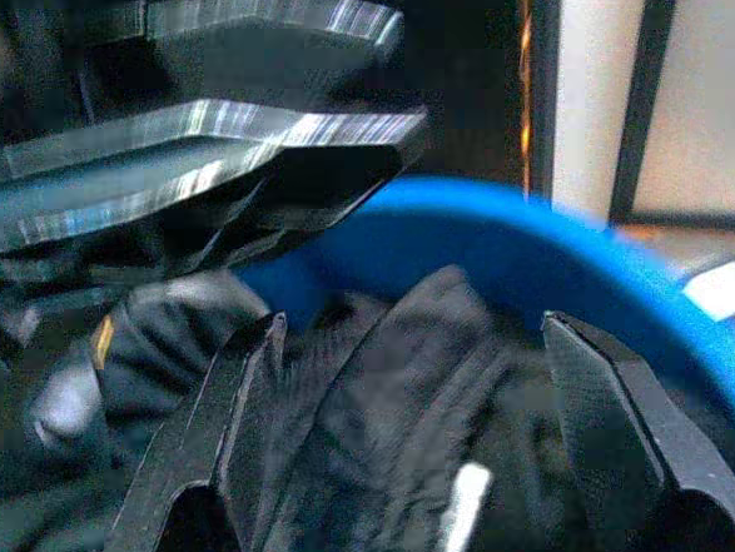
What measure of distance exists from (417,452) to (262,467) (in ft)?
0.287

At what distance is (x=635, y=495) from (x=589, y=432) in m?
0.016

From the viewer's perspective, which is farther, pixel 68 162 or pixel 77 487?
pixel 77 487

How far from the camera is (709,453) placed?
70mm

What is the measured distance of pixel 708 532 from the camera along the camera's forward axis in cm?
6.5

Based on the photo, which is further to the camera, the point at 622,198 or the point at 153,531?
the point at 622,198

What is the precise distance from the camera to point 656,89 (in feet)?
2.576

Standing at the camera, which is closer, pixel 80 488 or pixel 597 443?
pixel 597 443

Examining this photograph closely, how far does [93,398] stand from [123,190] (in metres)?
0.200

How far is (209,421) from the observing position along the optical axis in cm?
7.6

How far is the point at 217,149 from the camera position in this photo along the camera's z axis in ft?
0.242

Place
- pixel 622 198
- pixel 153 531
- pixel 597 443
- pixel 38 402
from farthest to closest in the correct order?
pixel 622 198 → pixel 38 402 → pixel 597 443 → pixel 153 531

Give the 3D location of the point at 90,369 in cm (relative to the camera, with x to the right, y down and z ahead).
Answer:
(-13.1, 4.4, 24.0)

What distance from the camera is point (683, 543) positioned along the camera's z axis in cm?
6.9

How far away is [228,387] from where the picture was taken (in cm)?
8.2

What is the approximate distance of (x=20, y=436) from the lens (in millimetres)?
223

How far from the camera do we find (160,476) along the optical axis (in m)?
0.069

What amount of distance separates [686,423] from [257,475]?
6.6 centimetres

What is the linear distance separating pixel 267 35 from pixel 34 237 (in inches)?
1.89

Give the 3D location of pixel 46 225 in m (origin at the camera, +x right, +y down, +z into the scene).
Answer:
(-0.048, -0.008, 0.076)

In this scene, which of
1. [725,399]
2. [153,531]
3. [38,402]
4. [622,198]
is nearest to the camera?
[153,531]

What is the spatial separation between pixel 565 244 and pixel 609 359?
11.1 cm

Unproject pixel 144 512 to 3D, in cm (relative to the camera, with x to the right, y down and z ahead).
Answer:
(-2.8, 3.0, 6.4)
